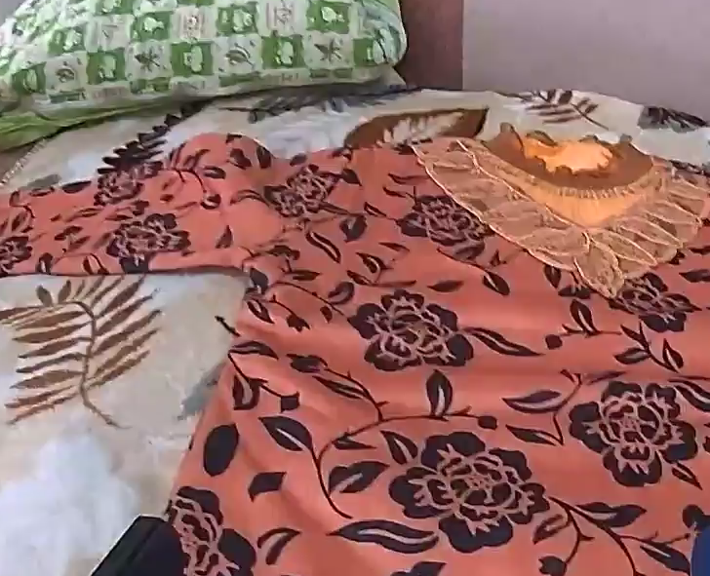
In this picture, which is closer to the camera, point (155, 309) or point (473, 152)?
point (155, 309)

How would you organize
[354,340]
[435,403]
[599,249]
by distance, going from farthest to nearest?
[599,249]
[354,340]
[435,403]

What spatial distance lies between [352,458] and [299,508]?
0.124 feet

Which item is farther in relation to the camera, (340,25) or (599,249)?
(340,25)

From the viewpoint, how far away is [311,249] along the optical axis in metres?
0.442

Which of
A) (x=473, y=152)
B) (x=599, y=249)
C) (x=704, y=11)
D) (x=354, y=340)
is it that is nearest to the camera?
(x=354, y=340)

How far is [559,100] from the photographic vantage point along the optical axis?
680 mm

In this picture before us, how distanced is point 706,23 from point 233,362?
704 mm

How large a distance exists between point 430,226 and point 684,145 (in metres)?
0.344

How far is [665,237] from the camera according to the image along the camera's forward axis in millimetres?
453

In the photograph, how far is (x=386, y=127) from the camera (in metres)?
0.610

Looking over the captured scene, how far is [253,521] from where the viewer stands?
0.276 m

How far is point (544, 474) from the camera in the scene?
28.7 centimetres

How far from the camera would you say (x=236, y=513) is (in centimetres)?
27.9

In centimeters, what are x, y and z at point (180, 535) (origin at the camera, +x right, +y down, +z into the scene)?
(-8.9, 11.8, 26.8)

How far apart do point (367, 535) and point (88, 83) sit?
1.832 ft

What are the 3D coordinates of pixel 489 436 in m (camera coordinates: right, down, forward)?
(0.072, 0.080, 0.310)

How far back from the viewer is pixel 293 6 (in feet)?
1.925

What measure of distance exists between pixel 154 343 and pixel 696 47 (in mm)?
707

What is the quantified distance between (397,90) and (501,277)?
0.359 m

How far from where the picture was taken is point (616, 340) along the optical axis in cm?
36.4

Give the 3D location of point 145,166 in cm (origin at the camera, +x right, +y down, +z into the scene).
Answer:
(-20.5, -12.0, 55.2)

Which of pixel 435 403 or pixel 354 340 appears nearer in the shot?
pixel 435 403
